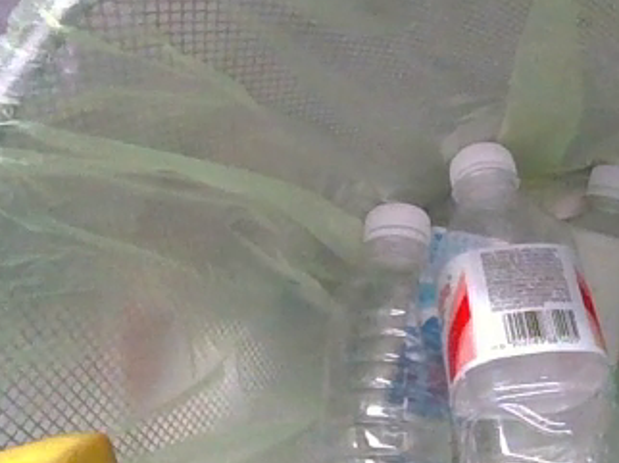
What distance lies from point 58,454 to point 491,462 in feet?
0.642

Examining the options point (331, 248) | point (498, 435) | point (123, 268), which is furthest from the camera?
point (331, 248)

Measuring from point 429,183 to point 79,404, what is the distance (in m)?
0.192

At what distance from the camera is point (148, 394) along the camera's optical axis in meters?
0.246

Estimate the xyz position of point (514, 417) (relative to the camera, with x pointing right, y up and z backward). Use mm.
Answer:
(71, -65, -258)

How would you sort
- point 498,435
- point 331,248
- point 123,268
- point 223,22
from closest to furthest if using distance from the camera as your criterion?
point 223,22 < point 123,268 < point 498,435 < point 331,248

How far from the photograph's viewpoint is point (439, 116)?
28.6 cm

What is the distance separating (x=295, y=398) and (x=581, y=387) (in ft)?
0.381

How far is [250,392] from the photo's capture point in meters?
0.292

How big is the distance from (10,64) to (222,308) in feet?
0.410

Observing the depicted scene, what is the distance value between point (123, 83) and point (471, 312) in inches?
6.20

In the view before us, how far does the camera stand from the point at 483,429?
0.859ft

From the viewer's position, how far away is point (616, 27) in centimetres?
20.8

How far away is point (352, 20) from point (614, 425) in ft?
0.554

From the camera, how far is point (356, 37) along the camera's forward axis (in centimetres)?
22.0

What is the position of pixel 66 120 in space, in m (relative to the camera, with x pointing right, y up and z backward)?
(-0.057, 0.027, -0.188)

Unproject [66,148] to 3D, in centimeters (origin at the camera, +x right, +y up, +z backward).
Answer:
(-5.8, 2.0, -19.3)

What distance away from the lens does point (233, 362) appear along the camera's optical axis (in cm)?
28.5

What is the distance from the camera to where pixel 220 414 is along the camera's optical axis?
0.907 feet

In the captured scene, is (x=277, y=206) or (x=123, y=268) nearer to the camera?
(x=123, y=268)

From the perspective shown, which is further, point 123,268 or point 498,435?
point 498,435

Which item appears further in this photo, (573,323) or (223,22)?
(573,323)

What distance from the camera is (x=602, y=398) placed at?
26.3cm
